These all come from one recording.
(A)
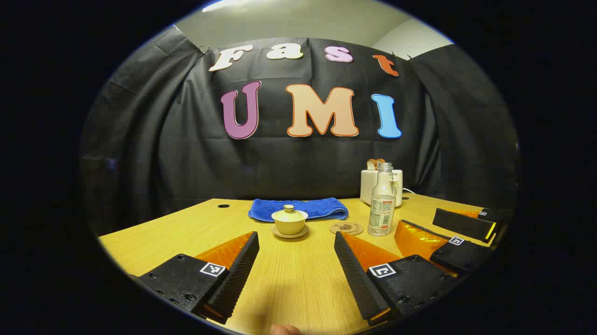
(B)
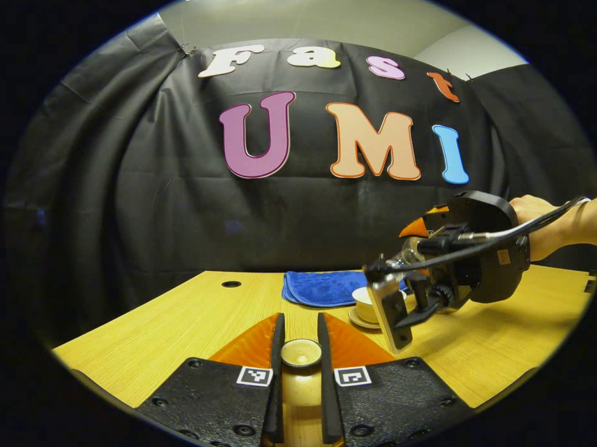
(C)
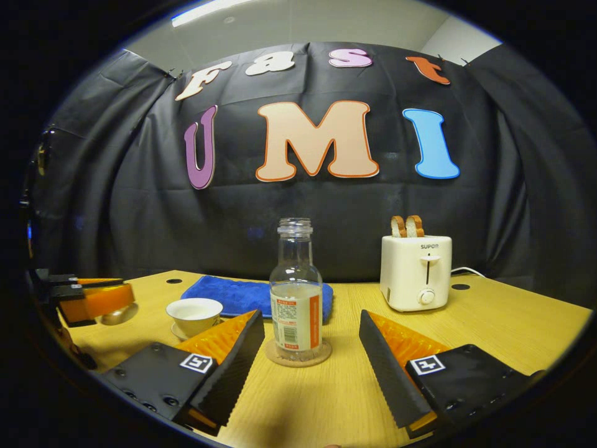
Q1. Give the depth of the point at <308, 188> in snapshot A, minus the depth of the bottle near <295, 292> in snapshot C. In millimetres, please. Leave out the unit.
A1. 481

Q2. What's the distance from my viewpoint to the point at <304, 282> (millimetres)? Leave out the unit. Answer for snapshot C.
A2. 212

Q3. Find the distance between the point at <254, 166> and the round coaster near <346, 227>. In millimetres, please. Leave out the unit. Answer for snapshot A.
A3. 503

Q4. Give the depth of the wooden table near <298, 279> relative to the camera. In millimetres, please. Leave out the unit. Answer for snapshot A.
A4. 163

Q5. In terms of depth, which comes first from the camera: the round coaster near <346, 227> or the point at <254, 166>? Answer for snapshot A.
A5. round coaster near <346, 227>

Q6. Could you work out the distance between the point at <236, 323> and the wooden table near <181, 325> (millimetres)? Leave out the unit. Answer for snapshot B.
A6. 94

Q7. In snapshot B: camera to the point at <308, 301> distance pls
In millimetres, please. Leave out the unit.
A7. 365

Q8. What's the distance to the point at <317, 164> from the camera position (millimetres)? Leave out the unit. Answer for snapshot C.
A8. 571

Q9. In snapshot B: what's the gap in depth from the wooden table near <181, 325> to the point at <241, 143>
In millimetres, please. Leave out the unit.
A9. 347

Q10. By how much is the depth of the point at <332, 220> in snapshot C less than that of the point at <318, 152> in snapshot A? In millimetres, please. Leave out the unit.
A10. 88

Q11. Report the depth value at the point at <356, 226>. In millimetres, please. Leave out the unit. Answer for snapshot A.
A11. 335

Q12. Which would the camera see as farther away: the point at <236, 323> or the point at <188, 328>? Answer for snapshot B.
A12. point at <236, 323>

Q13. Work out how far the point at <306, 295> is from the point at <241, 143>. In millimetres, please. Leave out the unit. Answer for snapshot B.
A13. 549

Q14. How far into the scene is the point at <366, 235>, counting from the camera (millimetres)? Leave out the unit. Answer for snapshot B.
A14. 632

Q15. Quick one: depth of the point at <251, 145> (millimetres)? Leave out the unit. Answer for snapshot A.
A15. 667

